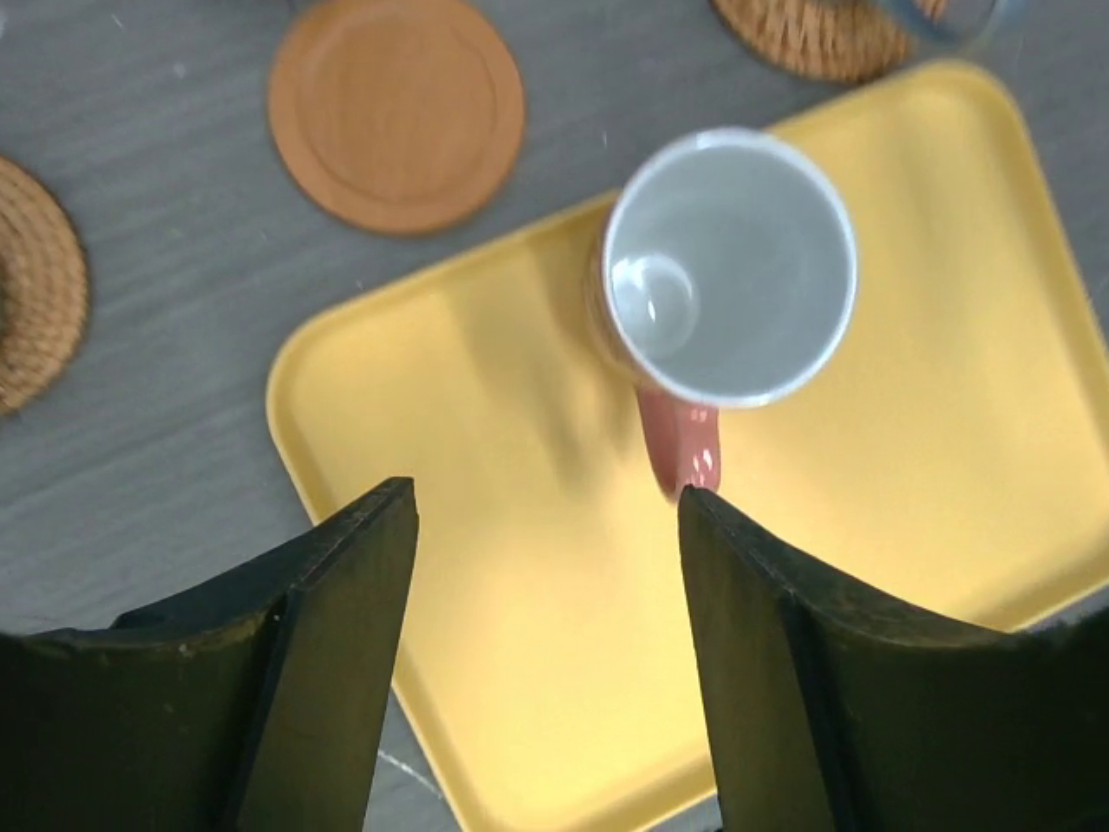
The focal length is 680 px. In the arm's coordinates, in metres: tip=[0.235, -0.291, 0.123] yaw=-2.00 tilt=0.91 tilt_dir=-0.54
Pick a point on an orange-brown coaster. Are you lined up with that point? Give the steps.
Orange-brown coaster: pixel (394, 94)
Spot straight below the gripper: (506, 469)
Offset right in the picture ≈ -0.043 m
Offset up in the picture ≈ 0.132 m
Picture right, in the arm's axes = (cos(yaw), sin(yaw)) = (cos(-2.00), sin(-2.00)) = (-0.416, -0.909)
Picture up, in the arm's axes = (-sin(yaw), cos(yaw)) = (0.909, -0.416)
Move = offset right × picture right + offset up × picture up = -0.043 × (-0.416, -0.909) + 0.132 × (0.909, -0.416) = (0.138, -0.016) m
Goal = tip + move = (0.235, -0.291) + (0.138, -0.016) = (0.373, -0.307) m
Distance to move = √(0.138² + (-0.016)²) = 0.139 m
Lined up (within 0.02 m)? 0.139 ≥ 0.02, so no
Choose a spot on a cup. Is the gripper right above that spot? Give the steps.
Cup: pixel (721, 281)
Spot straight below the gripper: (506, 469)
Offset right in the picture ≈ 0.069 m
Offset up in the picture ≈ 0.065 m
Picture right, in the arm's axes = (cos(yaw), sin(yaw)) = (cos(-2.00), sin(-2.00)) = (-0.416, -0.909)
Picture up, in the arm's axes = (-sin(yaw), cos(yaw)) = (0.909, -0.416)
Move = offset right × picture right + offset up × picture up = 0.069 × (-0.416, -0.909) + 0.065 × (0.909, -0.416) = (0.030, -0.090) m
Goal = tip + move = (0.235, -0.291) + (0.030, -0.090) = (0.265, -0.381) m
Distance to move = √(0.030² + (-0.090)²) = 0.095 m
Lined up (within 0.02 m)? 0.095 ≥ 0.02, so no
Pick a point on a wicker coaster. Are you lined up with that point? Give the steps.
Wicker coaster: pixel (849, 42)
Spot straight below the gripper: (506, 469)
Offset right in the picture ≈ 0.130 m
Offset up in the picture ≈ 0.166 m
Picture right, in the arm's axes = (cos(yaw), sin(yaw)) = (cos(-2.00), sin(-2.00)) = (-0.416, -0.909)
Picture up, in the arm's axes = (-sin(yaw), cos(yaw)) = (0.909, -0.416)
Move = offset right × picture right + offset up × picture up = 0.130 × (-0.416, -0.909) + 0.166 × (0.909, -0.416) = (0.097, -0.187) m
Goal = tip + move = (0.235, -0.291) + (0.097, -0.187) = (0.332, -0.478) m
Distance to move = √(0.097² + (-0.187)²) = 0.211 m
Lined up (within 0.02 m)? 0.211 ≥ 0.02, so no
